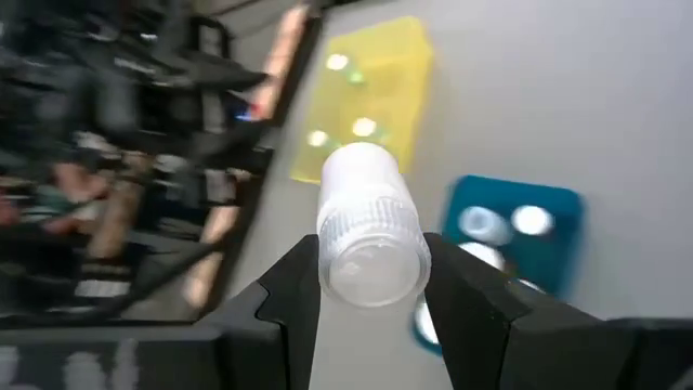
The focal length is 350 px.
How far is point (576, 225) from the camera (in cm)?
33.5
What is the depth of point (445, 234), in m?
0.38
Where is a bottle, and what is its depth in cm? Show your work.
Location: (368, 221)
Edge pixels: (316, 227), (418, 223)
Size in pixels = sqrt((418 - 316)^2 + (227 - 223)^2) = 102 px
True size ≈ 3.0 cm
Depth = focal length * true size / size in pixels = 350 * 3.0 / 102 = 10.3 cm
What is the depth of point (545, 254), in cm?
36.1
